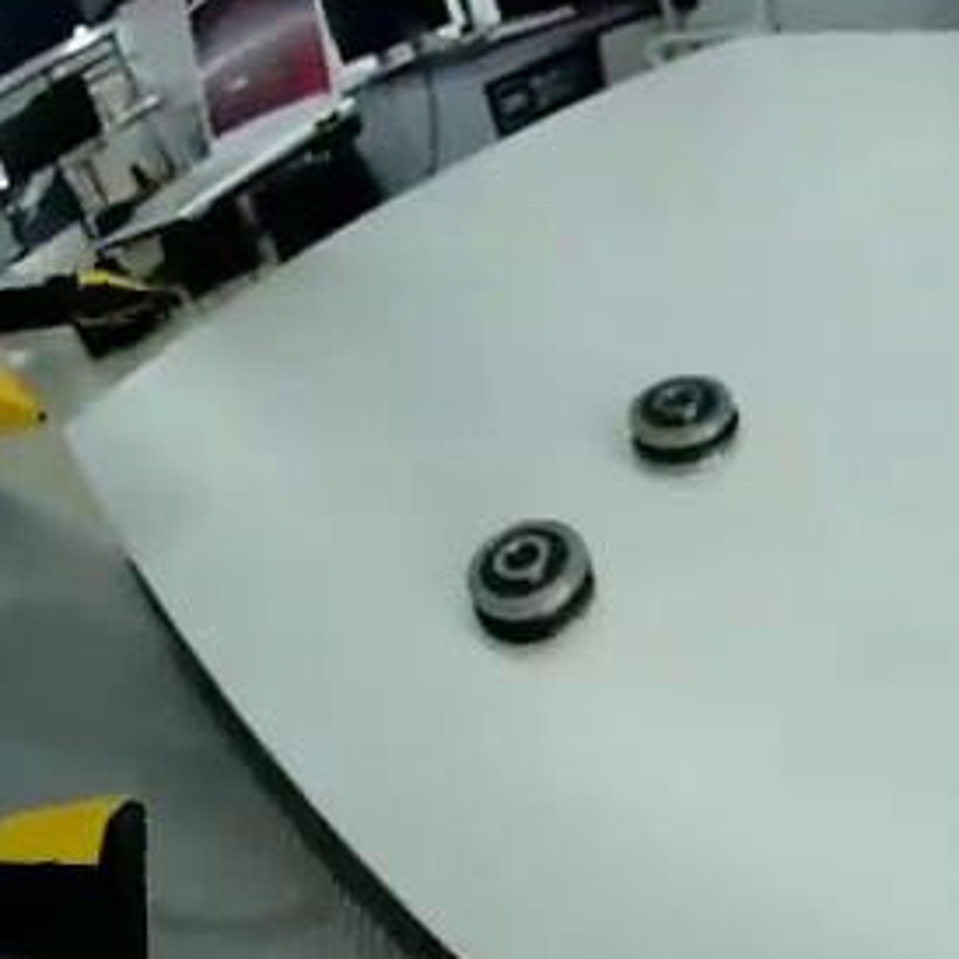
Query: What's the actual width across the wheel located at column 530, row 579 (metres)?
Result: Around 0.040m, I'd say.
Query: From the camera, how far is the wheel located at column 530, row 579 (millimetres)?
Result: Around 230mm.
